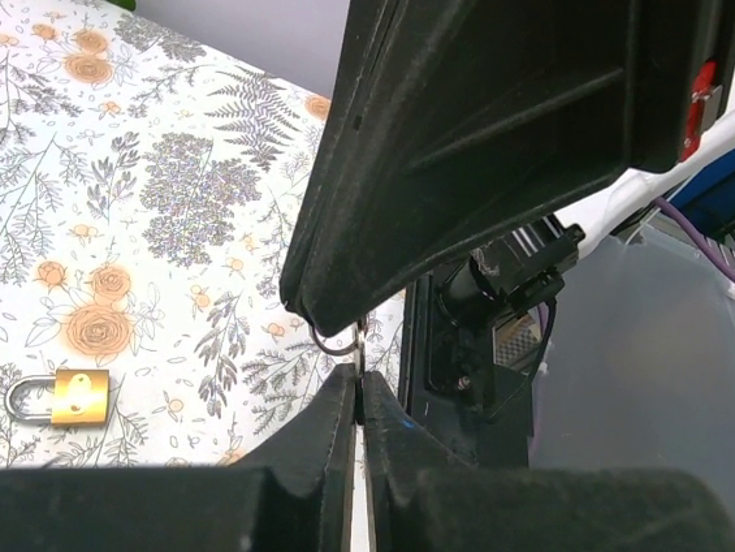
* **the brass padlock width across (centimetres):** 3.5
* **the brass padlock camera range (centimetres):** 32.4
